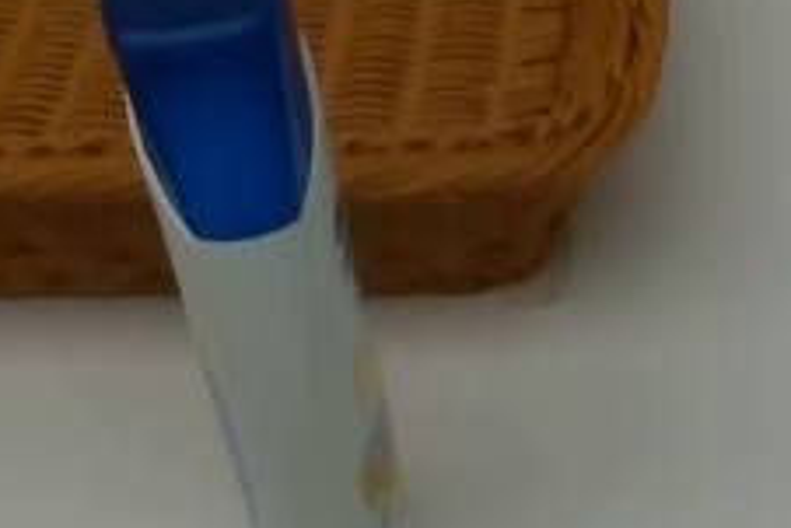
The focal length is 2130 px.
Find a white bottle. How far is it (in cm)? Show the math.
Pixel: (271, 309)
Opposite edges: (183, 303), (353, 261)
Apparent size = √((353 − 183)² + (303 − 261)²) = 175 px
True size ≈ 3.2 cm
Depth = focal length × true size ÷ apparent size = 2130 × 3.2 ÷ 175 = 38.9 cm
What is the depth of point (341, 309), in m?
0.398
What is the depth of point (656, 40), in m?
0.513
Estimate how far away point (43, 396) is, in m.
0.531
